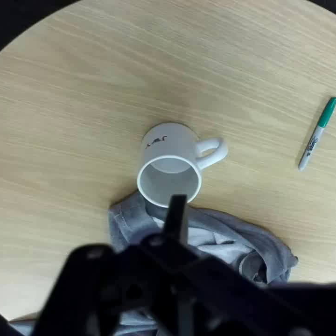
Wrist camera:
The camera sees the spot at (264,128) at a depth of 54.4 cm.
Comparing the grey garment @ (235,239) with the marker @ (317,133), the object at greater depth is the grey garment.
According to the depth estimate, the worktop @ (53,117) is 55.6 cm from the camera.
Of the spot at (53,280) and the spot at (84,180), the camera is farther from the spot at (53,280).
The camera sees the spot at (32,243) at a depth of 69.7 cm.
